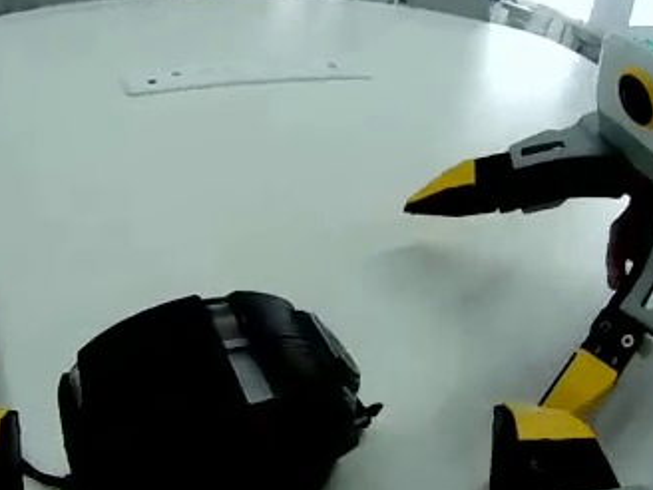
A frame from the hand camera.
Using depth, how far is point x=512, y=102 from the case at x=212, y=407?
Roughly 23.6 in
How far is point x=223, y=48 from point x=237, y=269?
Roughly 15.8 in
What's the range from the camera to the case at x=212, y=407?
Roughly 3.2 in
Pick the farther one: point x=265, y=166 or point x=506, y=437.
Point x=265, y=166
